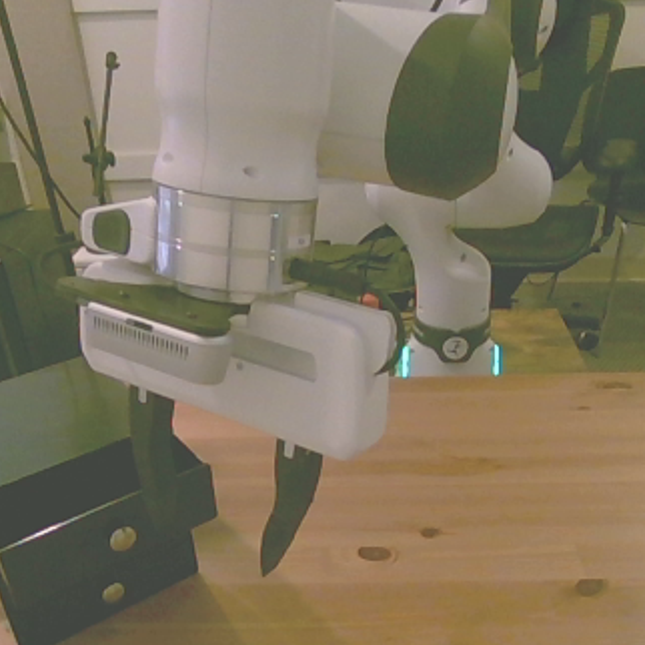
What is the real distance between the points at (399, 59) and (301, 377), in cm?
17.4
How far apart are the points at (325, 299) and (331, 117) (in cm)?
10.6
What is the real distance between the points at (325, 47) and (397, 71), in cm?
5.6
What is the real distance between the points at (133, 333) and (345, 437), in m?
0.148
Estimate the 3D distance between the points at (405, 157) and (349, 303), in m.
0.096
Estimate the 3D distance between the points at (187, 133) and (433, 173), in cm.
13.7
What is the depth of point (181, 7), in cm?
34.6
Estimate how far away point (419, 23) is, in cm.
41.1
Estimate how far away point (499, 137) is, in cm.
42.1
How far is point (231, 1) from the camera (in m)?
0.337
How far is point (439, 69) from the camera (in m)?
0.399
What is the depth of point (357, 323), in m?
0.386
